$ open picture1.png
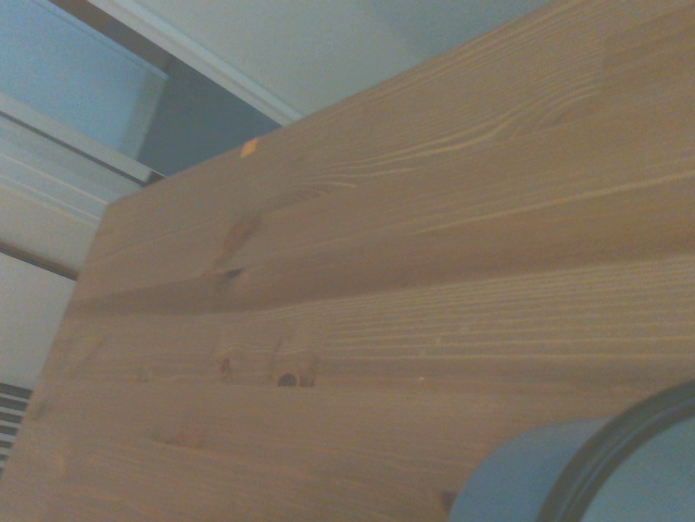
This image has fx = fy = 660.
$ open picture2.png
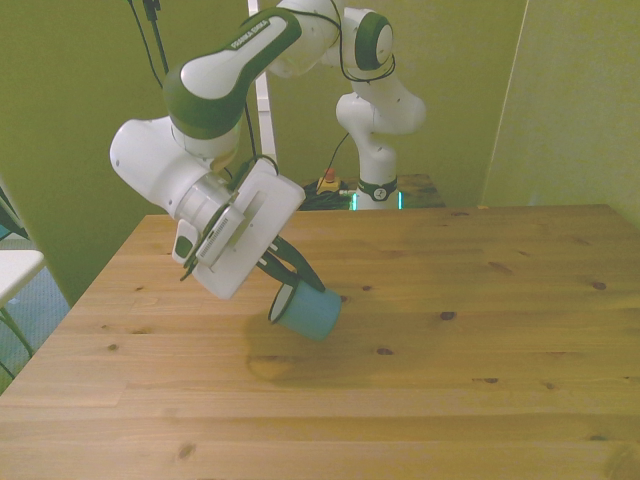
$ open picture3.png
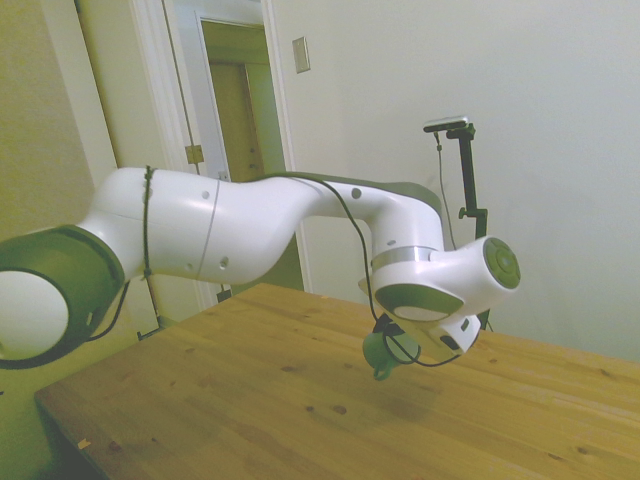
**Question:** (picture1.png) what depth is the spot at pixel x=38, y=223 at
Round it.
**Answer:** About 144 cm from the camera.

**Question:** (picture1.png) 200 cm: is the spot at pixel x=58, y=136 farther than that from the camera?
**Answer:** nope

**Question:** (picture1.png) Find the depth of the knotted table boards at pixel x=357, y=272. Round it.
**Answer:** Its depth is about 40 cm.

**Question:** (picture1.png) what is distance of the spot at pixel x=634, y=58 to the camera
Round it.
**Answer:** Looks like 31 cm.

